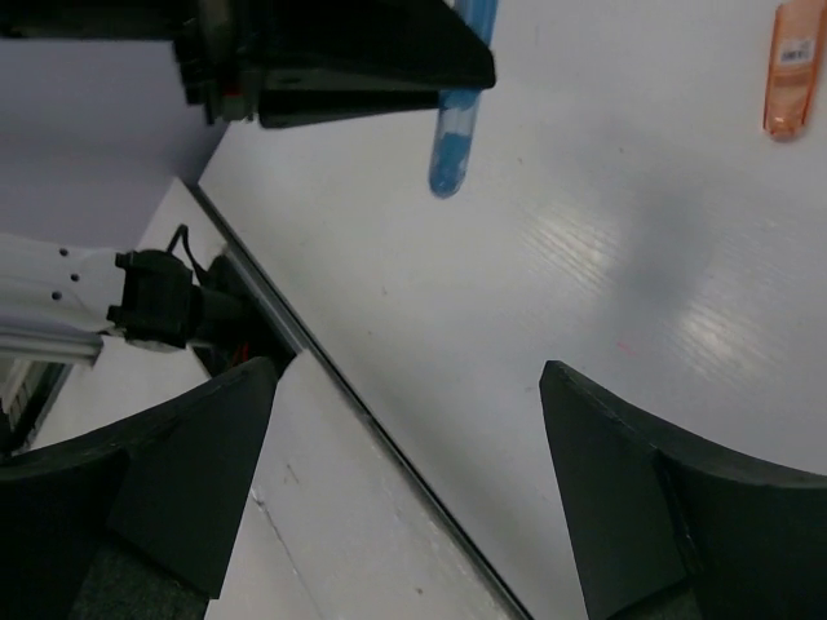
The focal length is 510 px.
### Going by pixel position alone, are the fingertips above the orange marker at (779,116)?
no

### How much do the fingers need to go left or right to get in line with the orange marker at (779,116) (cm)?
right: 21.1

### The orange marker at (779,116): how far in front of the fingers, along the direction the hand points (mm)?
192

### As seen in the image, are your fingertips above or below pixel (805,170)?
below

